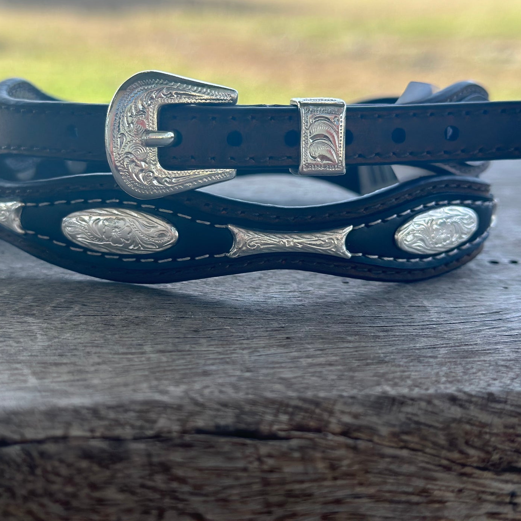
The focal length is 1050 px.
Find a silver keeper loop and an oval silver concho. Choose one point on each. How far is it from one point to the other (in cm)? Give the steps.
Silver keeper loop: pixel (322, 136), depth ≈ 36.7 cm
Oval silver concho: pixel (119, 231), depth ≈ 36.8 cm
Offset in the image plane ≈ 7.8 cm
Depth offset = 36.8 − 36.7 = 0.1 cm
Distance = √(offset in the image plane² + depth offset²) = √(7.8² + 0.1²) = 7.8 cm
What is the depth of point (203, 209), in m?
0.366
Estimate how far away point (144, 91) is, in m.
0.357
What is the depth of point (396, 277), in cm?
38.2
